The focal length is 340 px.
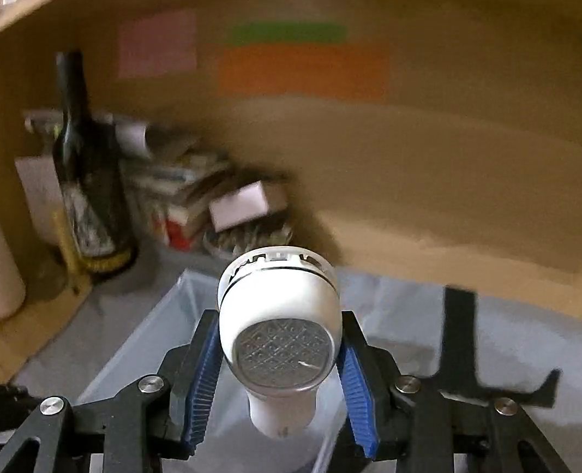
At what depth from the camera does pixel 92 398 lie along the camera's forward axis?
0.17 meters

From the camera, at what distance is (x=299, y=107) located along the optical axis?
368 millimetres

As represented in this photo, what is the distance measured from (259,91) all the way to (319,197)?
148 millimetres

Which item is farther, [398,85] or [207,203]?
[207,203]

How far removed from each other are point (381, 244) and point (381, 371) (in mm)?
342

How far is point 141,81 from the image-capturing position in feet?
1.36

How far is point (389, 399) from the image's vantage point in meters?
0.07

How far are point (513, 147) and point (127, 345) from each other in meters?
0.41

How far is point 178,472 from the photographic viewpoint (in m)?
0.19

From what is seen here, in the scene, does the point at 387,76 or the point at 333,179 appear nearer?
the point at 387,76

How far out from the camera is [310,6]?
301 mm

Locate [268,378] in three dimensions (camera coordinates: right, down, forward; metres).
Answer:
(-0.007, 0.046, 0.102)

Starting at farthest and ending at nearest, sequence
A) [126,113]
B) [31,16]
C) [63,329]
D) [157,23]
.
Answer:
[126,113] > [157,23] > [63,329] > [31,16]

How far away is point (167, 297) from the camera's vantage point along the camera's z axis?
0.842 feet

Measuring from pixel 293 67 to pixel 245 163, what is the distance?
0.14 metres

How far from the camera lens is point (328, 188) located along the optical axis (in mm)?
406

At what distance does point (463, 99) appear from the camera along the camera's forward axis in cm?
29.8

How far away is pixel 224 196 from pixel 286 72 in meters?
0.16

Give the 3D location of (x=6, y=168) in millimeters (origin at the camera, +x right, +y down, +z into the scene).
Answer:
(-386, -95, 330)

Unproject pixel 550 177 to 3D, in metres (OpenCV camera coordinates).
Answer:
(0.294, -0.067, 0.293)

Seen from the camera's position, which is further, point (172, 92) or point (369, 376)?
point (172, 92)

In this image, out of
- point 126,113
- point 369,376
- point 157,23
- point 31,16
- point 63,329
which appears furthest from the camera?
point 126,113

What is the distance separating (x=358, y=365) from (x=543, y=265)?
0.39 meters
